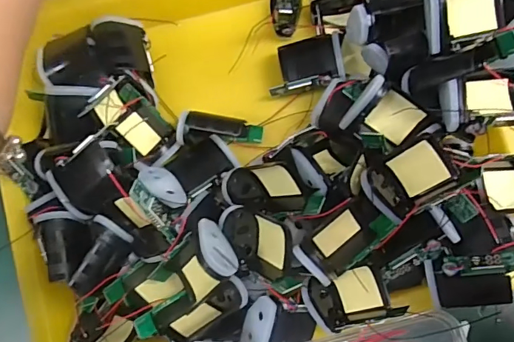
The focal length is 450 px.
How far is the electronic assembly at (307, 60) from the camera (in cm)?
30.5
